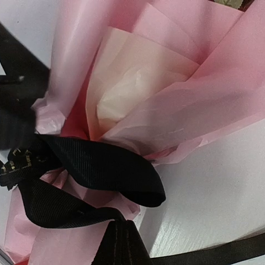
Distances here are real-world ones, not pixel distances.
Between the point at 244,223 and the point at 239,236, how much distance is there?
0.041 feet

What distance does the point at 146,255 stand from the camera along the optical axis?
0.066 metres

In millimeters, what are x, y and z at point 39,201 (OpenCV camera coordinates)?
(-48, 36, 86)

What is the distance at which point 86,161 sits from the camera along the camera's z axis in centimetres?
9.2

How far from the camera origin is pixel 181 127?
10.1 cm

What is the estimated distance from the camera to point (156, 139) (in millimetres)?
105

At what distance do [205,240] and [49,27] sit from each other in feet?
0.971

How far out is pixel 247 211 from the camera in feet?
0.443

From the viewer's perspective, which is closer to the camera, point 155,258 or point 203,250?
point 155,258

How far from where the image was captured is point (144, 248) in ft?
0.232

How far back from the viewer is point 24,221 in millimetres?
115

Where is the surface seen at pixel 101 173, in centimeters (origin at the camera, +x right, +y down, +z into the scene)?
(-1.6, 2.0, 9.3)

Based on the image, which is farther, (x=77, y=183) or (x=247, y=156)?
(x=247, y=156)

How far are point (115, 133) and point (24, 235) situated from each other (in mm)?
108

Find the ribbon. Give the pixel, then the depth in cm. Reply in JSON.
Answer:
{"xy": [108, 166], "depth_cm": 9.5}

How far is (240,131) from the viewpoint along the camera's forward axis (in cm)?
14.4

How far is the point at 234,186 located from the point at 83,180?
4.84 inches
